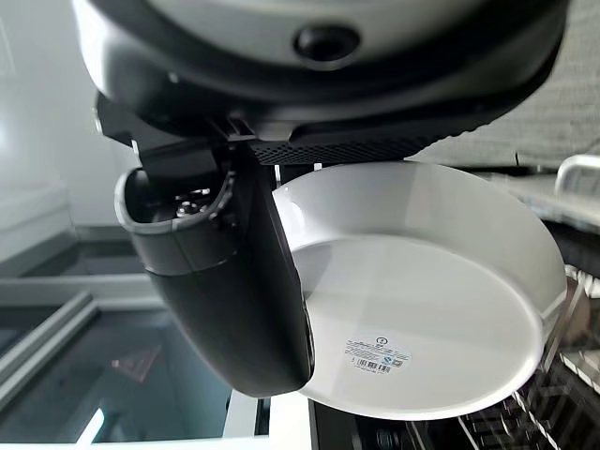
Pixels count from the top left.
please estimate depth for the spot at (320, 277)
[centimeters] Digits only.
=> 12.2
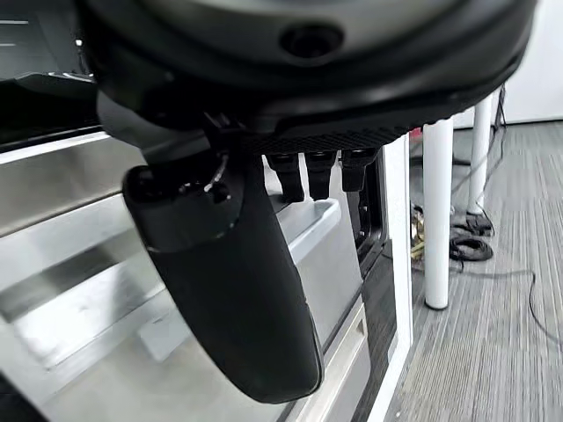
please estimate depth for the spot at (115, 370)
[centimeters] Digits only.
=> 13.7
